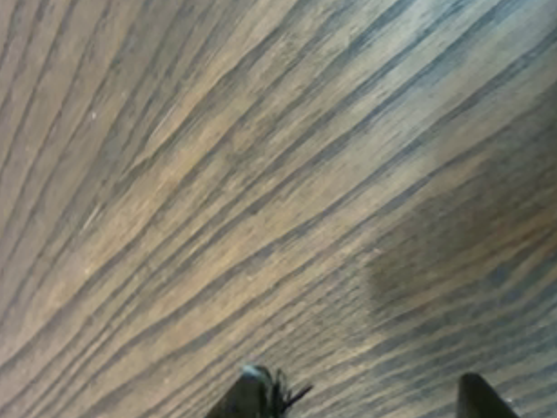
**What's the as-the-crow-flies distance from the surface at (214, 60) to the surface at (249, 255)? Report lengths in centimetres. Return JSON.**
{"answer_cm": 4.7}

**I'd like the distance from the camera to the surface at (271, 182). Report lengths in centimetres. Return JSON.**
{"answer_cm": 13.6}

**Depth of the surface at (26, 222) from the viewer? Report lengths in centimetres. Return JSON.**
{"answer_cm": 19.1}

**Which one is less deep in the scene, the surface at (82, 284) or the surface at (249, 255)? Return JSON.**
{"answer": "surface at (249, 255)"}

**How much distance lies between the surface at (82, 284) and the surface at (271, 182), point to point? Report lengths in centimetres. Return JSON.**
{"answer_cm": 8.1}

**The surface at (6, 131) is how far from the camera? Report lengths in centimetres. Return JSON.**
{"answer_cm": 18.1}

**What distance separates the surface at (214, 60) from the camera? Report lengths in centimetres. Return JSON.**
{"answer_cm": 13.2}

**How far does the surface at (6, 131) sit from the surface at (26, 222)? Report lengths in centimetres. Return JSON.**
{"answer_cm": 2.8}

